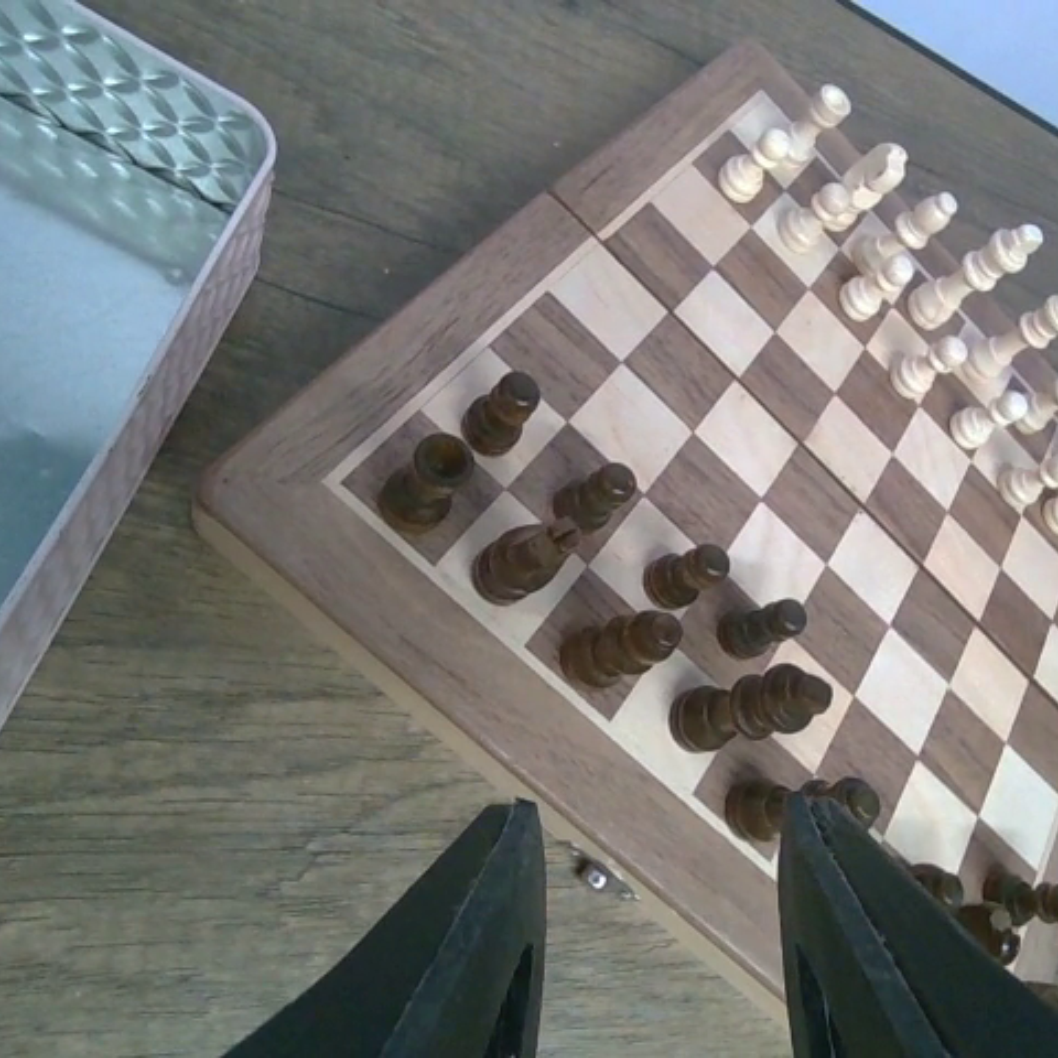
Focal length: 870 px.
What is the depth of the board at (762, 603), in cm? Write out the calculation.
Real size ≈ 25.0 cm
Opposite edges: (463, 263), (993, 865)
Size in pixels = √((993 − 463)² + (865 − 263)²) = 802 px
Distance from the camera = focal length × real size ÷ size in pixels = 870 × 25.0 ÷ 802 = 27.1 cm
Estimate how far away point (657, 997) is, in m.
0.24
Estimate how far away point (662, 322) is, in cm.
27.7
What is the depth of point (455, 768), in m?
0.23
